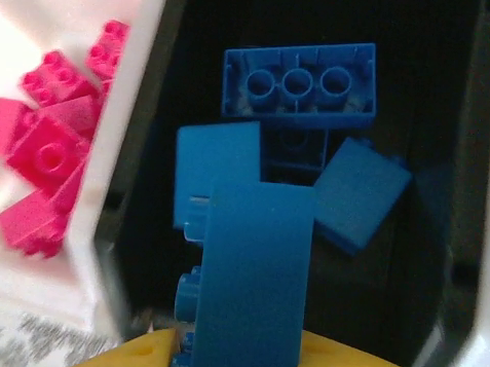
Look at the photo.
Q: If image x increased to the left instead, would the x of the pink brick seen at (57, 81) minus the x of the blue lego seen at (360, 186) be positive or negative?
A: positive
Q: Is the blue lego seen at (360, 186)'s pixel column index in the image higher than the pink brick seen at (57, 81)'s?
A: yes
